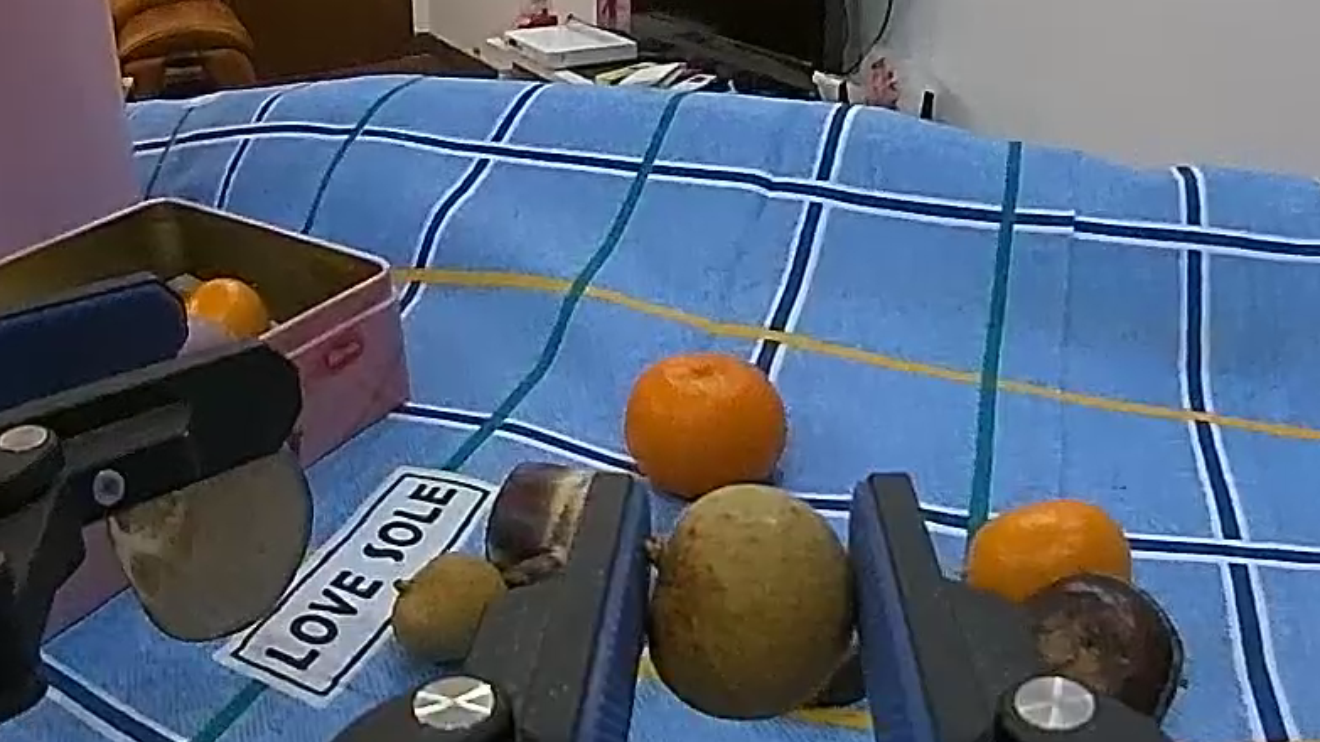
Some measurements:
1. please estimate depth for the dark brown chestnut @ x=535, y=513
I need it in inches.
roughly 9.3 in
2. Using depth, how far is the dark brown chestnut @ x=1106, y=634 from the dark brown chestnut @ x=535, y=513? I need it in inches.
roughly 5.2 in
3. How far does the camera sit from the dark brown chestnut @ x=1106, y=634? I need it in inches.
roughly 7.7 in
